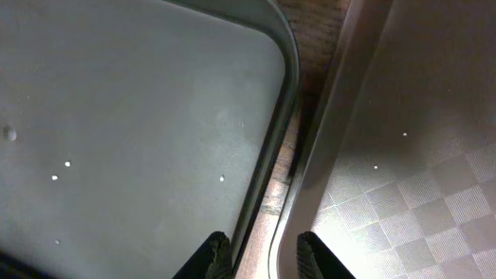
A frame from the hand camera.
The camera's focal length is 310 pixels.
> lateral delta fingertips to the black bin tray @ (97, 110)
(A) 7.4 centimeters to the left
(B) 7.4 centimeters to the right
(A)
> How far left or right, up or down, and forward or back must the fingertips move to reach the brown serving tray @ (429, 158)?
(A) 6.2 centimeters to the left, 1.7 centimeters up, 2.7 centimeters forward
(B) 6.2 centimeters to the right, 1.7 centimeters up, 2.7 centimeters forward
(B)
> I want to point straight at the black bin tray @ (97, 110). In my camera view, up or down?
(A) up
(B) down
(A)
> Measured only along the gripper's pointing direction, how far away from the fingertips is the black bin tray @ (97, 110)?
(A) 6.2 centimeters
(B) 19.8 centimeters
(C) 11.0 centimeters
(A)
